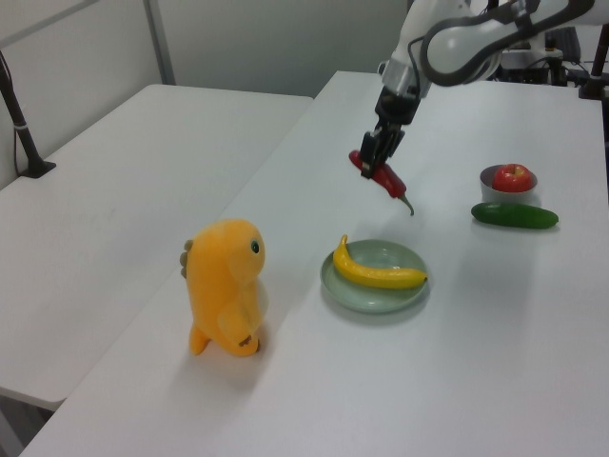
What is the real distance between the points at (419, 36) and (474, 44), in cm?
14.1
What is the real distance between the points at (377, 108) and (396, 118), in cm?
4.5
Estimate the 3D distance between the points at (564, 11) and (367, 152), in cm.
41.6
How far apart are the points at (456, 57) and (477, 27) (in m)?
0.052
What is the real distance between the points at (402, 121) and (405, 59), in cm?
11.1
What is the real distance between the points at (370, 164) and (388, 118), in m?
0.097
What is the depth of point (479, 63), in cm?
89.3
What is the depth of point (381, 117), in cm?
107.7
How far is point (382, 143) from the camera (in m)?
1.100
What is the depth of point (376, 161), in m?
1.114
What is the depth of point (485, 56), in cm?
88.6
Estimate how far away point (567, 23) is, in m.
0.847
